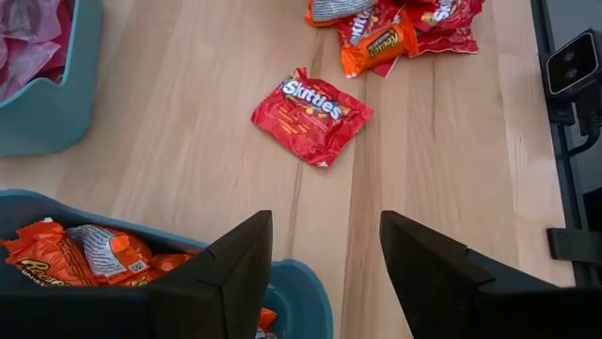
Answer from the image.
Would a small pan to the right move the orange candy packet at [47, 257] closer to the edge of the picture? yes
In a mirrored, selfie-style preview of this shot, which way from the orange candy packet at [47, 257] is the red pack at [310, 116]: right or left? left
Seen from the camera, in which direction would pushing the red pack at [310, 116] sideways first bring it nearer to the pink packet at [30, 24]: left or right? left
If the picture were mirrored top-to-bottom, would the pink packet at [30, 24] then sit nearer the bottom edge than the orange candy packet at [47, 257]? yes
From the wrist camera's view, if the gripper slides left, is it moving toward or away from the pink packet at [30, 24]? toward
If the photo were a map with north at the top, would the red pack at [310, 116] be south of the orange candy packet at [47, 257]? no
